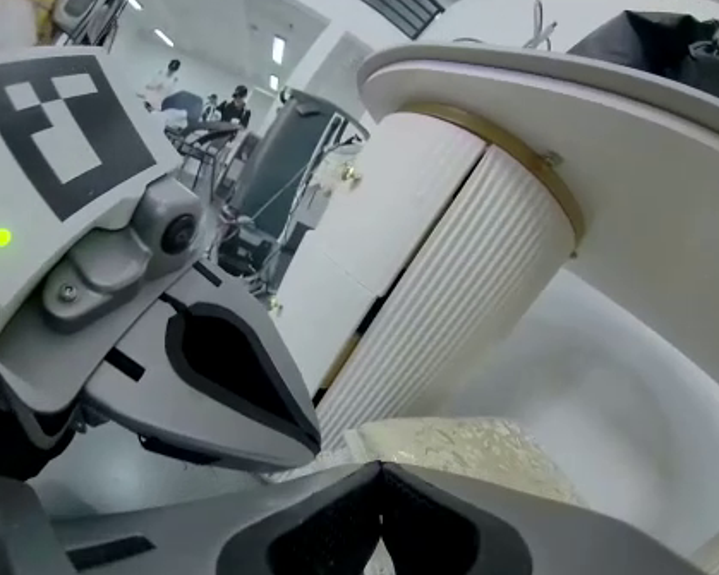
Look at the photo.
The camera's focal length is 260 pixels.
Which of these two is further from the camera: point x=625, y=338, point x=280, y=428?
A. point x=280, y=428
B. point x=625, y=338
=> B
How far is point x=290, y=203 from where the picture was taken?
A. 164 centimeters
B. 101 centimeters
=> A
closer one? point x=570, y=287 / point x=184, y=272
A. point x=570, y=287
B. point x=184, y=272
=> B
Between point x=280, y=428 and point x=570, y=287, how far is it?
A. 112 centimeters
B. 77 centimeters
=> B
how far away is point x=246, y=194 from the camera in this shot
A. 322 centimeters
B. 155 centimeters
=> B
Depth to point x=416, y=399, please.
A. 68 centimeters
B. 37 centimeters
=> B
